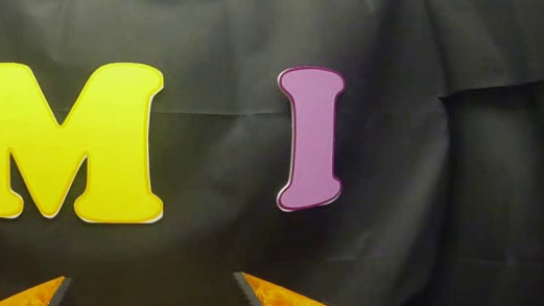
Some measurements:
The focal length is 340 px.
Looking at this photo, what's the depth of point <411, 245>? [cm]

approximately 76.7 centimetres

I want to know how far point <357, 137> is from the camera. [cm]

approximately 69.8 centimetres

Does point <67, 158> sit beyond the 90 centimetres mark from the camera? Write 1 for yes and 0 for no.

0

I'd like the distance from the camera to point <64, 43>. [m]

approximately 0.468 metres

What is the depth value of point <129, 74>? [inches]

approximately 20.1 inches

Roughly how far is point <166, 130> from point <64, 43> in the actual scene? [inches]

approximately 10.1 inches

